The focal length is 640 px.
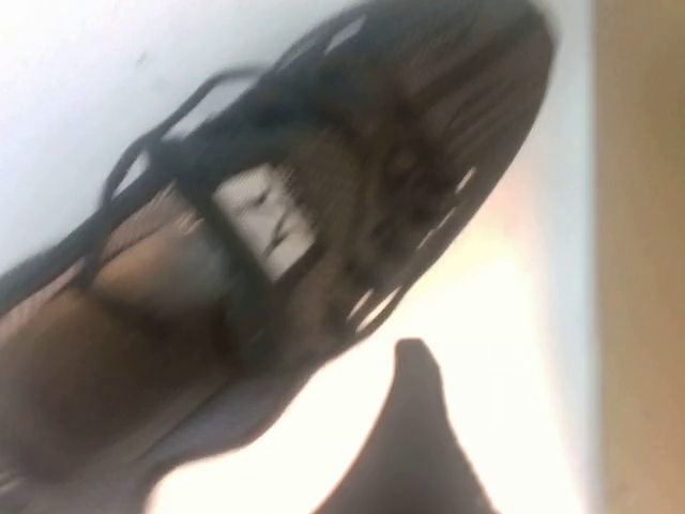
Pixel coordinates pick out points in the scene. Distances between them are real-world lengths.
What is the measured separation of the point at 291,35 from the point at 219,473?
17.4 cm

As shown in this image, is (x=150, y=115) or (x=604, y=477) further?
(x=604, y=477)

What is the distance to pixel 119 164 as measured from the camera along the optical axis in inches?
9.35

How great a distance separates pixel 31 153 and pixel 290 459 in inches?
5.94

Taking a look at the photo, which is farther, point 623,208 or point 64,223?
point 623,208

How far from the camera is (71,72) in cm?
23.2

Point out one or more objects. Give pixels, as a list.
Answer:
- shoe [289,213]

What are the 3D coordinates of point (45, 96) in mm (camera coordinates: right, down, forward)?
(-102, -59, 230)

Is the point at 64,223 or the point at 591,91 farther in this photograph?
the point at 591,91

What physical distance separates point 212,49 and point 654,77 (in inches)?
6.99

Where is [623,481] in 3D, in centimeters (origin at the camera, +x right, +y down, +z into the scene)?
(13.3, 10.0, 29.8)

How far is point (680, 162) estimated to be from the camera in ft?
0.830

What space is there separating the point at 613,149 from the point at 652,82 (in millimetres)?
34

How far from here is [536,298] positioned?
293 mm

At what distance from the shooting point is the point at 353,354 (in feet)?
0.873

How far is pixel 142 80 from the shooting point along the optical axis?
240mm

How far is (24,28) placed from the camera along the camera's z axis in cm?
22.7

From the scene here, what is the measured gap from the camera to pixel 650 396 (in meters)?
0.277
